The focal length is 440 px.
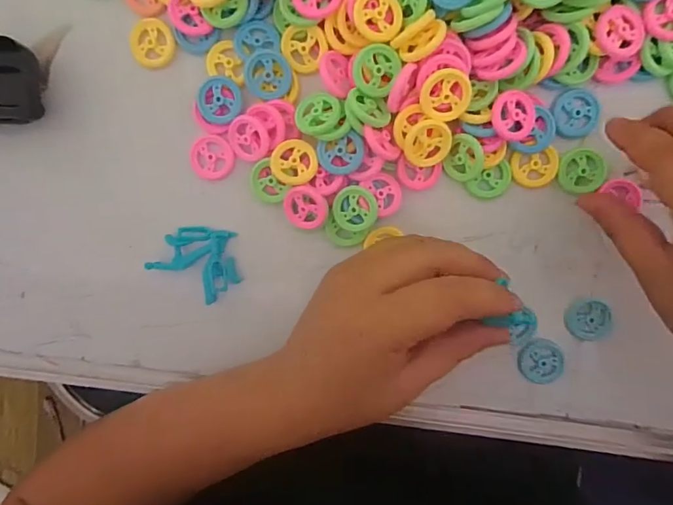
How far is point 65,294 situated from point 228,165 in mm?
158

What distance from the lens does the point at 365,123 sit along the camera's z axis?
0.266 m

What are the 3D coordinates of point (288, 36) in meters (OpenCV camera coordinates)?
(-0.030, -0.136, 0.277)

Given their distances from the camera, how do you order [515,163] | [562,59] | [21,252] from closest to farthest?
1. [562,59]
2. [515,163]
3. [21,252]

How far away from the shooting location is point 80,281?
32.9 cm

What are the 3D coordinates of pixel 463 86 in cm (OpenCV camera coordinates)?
(7.4, -9.7, 25.7)

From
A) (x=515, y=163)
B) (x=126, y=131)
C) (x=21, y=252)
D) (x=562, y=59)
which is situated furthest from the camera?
(x=126, y=131)

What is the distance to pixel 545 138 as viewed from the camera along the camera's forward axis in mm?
278

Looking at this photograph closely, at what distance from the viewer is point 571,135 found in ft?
0.922

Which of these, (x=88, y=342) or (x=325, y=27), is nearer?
(x=325, y=27)

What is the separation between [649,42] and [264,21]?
0.767 feet

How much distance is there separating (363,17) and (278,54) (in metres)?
0.058

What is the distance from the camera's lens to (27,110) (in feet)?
0.928

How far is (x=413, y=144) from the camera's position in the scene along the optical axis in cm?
27.2

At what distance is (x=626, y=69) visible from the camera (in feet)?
0.887

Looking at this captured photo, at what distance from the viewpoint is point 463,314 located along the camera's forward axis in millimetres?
200

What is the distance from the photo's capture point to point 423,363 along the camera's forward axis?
0.222m

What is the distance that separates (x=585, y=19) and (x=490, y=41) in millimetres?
56

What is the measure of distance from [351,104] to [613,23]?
6.17 inches

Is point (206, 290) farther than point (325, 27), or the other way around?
point (206, 290)

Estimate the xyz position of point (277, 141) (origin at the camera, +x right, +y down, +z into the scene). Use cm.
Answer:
(-3.8, -7.1, 28.3)

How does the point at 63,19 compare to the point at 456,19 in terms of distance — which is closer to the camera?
the point at 456,19

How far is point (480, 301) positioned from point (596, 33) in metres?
0.179
